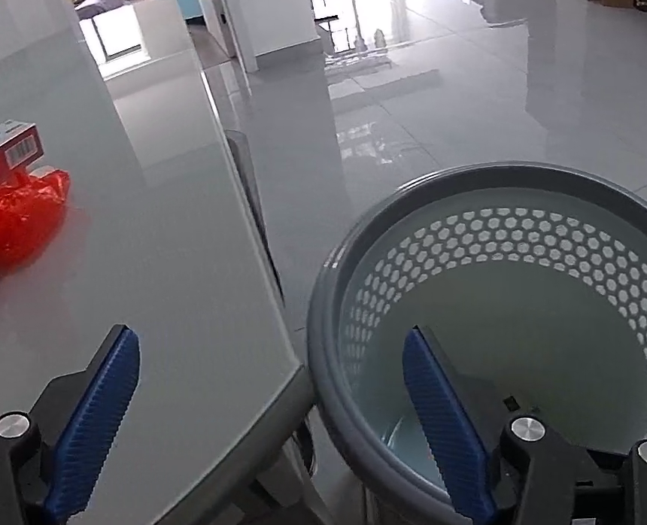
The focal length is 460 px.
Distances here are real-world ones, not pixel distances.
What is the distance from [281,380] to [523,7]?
3200 millimetres

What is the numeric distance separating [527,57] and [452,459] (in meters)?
2.410

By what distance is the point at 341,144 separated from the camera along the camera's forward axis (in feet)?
5.557

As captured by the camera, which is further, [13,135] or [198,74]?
[198,74]

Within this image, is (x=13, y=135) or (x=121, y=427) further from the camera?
(x=13, y=135)

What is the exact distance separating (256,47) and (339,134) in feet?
3.048

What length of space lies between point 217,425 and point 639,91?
7.459 ft

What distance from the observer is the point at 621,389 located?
30.1cm

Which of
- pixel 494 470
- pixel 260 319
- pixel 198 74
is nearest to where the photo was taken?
pixel 494 470

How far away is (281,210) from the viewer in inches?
58.31

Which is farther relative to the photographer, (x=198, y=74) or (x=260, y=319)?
(x=198, y=74)

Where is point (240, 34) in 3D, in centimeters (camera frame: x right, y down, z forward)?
(-41.4, -118.9, 217.9)

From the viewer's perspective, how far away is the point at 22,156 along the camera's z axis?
36.4 cm

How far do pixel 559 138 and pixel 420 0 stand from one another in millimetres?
1905

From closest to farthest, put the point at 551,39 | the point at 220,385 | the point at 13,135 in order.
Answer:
the point at 220,385 → the point at 13,135 → the point at 551,39

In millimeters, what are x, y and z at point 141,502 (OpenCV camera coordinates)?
(-77, 108, 173)

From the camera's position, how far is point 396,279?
0.348 m

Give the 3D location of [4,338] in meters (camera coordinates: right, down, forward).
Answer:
(-0.206, 0.054, 0.249)

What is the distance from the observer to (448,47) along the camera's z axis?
2.180 m

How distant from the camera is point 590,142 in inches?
57.95

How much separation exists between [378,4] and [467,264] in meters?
3.066

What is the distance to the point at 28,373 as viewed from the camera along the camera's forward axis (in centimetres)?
22.8

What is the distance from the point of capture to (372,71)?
2.095 metres
